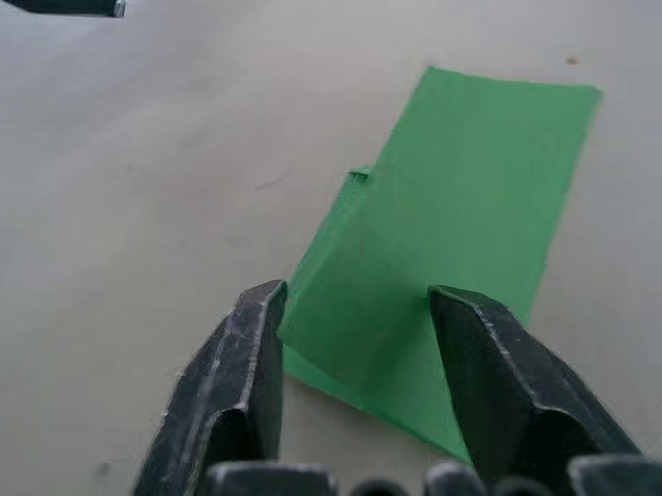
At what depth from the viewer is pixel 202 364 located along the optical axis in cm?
6.6

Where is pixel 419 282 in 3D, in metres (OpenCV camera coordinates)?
(0.023, 0.010, 0.103)

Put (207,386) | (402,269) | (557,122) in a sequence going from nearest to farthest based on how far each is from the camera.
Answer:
1. (207,386)
2. (402,269)
3. (557,122)

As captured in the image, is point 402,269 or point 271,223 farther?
point 271,223

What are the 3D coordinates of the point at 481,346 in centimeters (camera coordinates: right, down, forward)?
(2.7, 1.8, 7.2)

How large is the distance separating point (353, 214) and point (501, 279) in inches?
1.74

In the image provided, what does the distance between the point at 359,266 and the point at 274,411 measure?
0.133 feet

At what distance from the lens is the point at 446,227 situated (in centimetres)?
11.2

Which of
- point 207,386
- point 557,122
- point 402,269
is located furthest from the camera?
point 557,122

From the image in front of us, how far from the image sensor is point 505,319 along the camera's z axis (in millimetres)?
73

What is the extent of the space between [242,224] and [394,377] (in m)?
0.081

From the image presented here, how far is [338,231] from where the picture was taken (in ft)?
0.335

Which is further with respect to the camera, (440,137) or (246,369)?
(440,137)

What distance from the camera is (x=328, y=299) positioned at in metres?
0.093

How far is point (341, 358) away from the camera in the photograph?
0.091 metres

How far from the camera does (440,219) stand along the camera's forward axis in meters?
0.113

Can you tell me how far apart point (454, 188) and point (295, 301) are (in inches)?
2.35

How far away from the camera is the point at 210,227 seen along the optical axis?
149 millimetres

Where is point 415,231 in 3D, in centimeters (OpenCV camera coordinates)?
(2.3, -0.3, 10.9)

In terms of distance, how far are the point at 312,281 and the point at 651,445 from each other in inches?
3.61

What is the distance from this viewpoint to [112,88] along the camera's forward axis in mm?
192

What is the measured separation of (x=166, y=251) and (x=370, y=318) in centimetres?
8.6

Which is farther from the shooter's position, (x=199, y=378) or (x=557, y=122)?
(x=557, y=122)
